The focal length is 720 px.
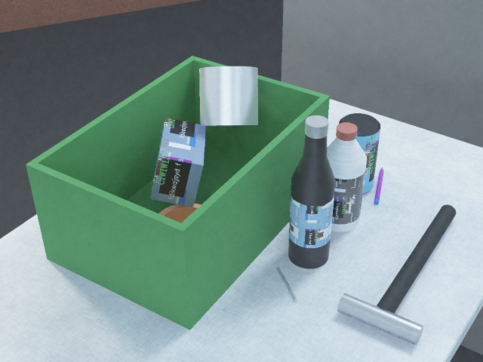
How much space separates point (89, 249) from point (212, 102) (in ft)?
0.95

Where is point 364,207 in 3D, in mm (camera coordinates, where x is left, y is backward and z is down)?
(-198, -1155, 42)

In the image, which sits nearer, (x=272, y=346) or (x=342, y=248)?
(x=272, y=346)

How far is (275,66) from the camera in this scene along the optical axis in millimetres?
2997

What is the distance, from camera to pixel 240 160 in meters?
1.26

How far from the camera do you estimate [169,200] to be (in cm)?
106.7

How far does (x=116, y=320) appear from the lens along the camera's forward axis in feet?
3.15

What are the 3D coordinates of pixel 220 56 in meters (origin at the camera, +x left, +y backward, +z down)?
(0.089, -3.073, -0.531)

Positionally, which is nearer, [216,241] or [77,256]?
[216,241]

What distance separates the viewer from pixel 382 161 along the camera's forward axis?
1258mm

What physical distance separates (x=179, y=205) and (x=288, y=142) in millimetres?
193

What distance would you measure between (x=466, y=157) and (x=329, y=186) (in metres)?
0.41

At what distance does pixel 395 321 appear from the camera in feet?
3.03

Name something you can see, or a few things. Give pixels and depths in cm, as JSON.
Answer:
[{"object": "hammer", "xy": [400, 286], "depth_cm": 97.3}, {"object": "pen", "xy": [379, 186], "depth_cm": 118.6}]

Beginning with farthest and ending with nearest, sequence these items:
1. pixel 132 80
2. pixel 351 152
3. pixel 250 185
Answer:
pixel 132 80 > pixel 351 152 > pixel 250 185

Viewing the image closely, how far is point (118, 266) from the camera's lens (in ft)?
3.16

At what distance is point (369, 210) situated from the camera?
3.764ft

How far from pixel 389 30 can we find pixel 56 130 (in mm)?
1497
